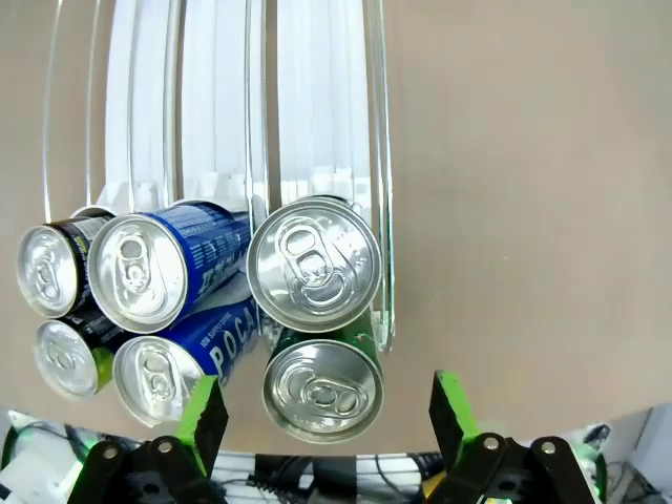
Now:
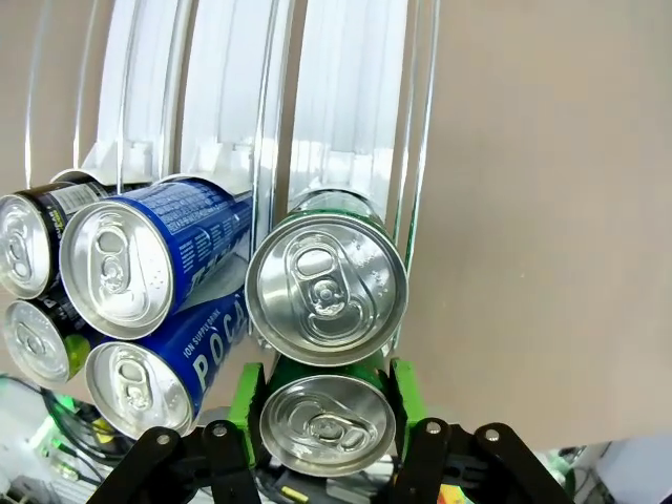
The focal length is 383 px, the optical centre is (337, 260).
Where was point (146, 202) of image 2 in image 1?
[160, 214]
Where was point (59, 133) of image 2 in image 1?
[69, 182]
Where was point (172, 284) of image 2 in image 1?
[186, 278]
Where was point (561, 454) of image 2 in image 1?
[586, 440]
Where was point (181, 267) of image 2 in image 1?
[193, 263]
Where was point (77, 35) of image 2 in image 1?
[77, 91]
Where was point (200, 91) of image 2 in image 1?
[194, 132]
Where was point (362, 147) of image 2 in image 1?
[342, 163]
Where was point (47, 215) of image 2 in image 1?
[72, 241]
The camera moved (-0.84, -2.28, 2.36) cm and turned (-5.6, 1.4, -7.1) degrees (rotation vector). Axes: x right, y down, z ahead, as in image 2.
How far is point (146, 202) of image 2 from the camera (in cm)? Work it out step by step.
Same point in image 1: (160, 214)
Lens distortion: too large to triangulate
Estimated depth ≈ 12.4 cm
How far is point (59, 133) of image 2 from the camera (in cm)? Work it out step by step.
Same point in image 1: (69, 182)
Lens distortion: too large to triangulate
Estimated depth ≈ 23.8 cm
